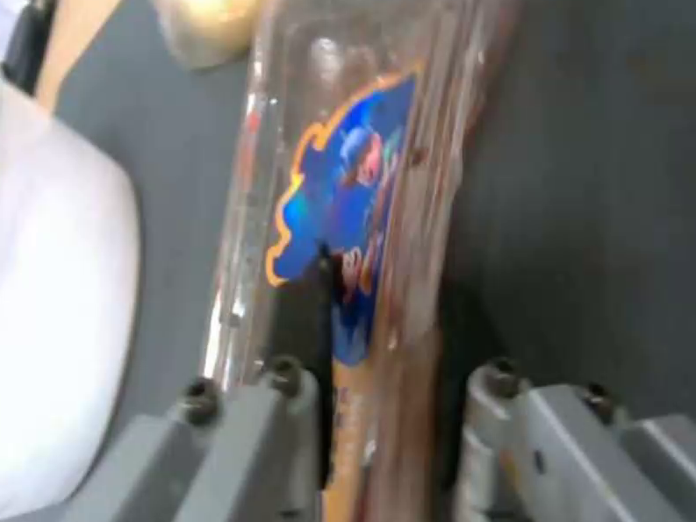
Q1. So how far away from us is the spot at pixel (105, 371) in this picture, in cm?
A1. 24.0 centimeters

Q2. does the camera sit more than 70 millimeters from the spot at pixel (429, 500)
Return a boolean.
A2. True

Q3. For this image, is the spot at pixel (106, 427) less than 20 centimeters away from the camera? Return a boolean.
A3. False

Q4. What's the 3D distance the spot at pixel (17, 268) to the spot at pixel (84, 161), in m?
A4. 0.079 meters

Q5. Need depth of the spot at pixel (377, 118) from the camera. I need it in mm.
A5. 130 millimeters

